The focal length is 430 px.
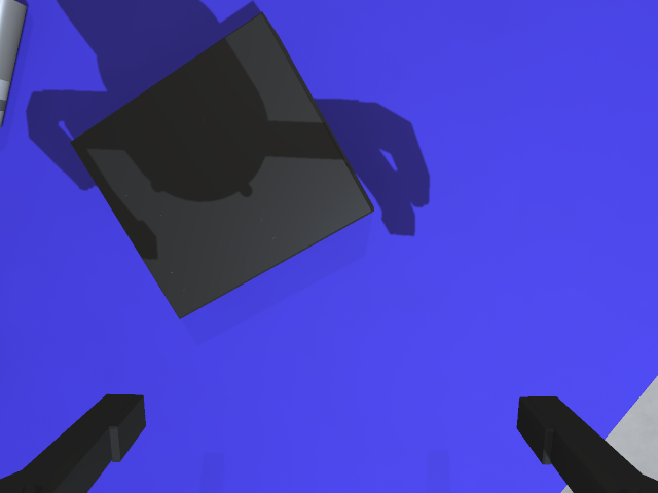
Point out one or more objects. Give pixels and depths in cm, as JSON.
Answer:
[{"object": "box", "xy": [223, 168], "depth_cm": 19.3}]

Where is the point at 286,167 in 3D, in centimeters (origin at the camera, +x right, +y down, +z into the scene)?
(-1.9, -3.5, 19.0)

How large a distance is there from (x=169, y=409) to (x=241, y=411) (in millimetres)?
43

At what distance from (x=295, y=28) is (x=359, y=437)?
0.720ft

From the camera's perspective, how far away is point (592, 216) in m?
0.211

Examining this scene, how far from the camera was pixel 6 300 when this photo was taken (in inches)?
9.89

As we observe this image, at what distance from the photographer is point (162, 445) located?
0.839 feet

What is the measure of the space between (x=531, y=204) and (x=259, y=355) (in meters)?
0.163

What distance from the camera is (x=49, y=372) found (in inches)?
10.07

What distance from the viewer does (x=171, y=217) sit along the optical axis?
0.199 metres

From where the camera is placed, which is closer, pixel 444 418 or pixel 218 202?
pixel 218 202

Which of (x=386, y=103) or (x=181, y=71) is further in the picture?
(x=386, y=103)

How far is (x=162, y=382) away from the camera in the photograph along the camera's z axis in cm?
24.9

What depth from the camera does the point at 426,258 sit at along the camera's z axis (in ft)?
0.729

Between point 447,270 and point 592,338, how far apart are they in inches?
3.20

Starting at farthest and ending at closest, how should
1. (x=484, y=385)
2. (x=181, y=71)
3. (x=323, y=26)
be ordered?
(x=484, y=385) → (x=323, y=26) → (x=181, y=71)

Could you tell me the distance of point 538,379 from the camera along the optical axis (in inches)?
8.91

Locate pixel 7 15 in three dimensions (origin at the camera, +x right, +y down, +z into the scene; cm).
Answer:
(-15.8, -11.3, 21.1)
